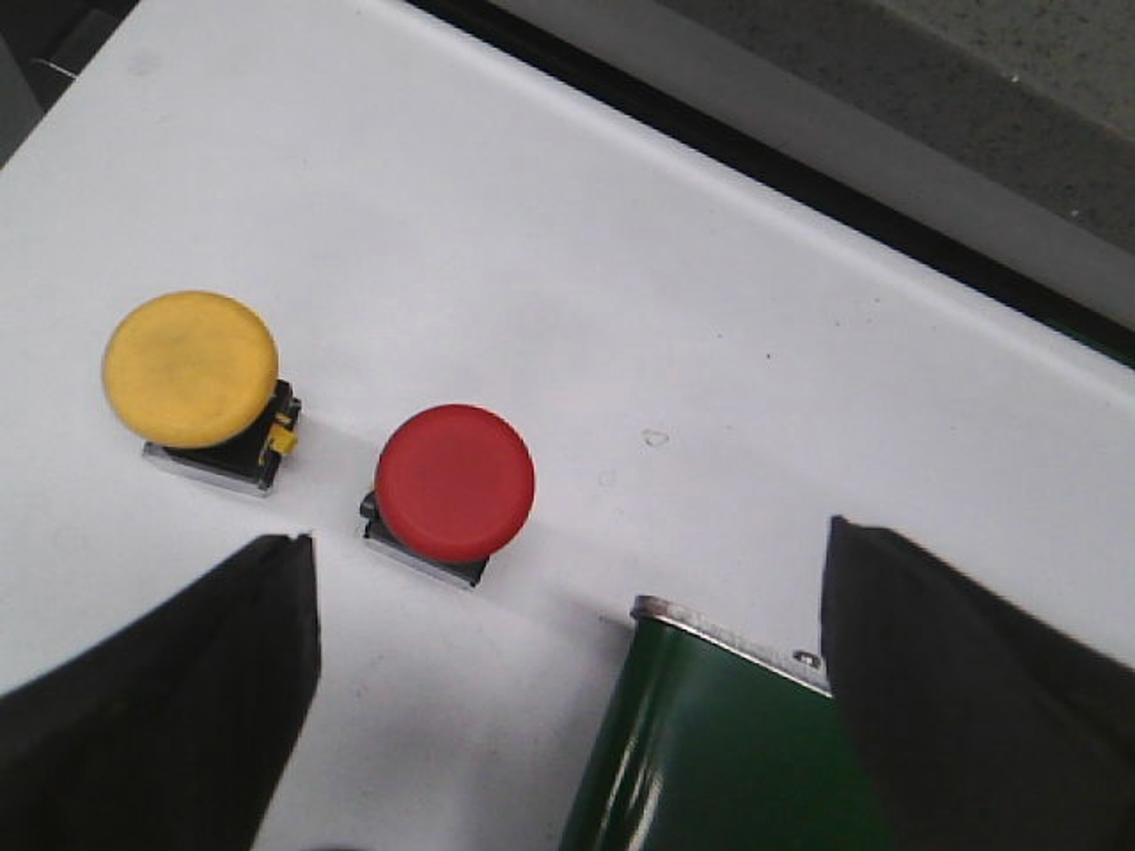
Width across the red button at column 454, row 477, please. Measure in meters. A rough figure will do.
0.04 m
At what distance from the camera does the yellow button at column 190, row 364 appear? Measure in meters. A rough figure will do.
0.20 m
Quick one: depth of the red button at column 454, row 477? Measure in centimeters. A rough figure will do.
21 cm
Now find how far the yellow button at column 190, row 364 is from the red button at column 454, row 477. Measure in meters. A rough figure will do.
0.07 m
